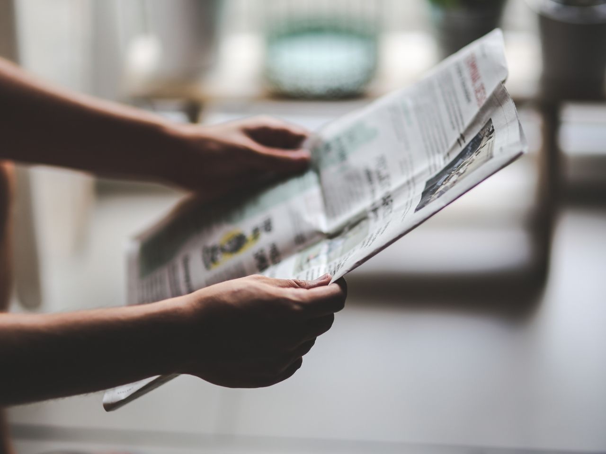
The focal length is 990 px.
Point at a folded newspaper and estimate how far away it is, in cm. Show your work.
Pixel: (342, 190)
Edge pixels: (103, 402), (509, 96)
Apparent span = sqrt((509 - 103)^2 + (402 - 96)^2) = 508 px
Actual span: about 48.0 cm
Distance from the camera = focal length * actual span / apparent span = 990 * 48.0 / 508 = 93.5 cm
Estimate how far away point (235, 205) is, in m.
1.014
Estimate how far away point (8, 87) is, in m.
0.963
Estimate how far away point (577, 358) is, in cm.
133.7
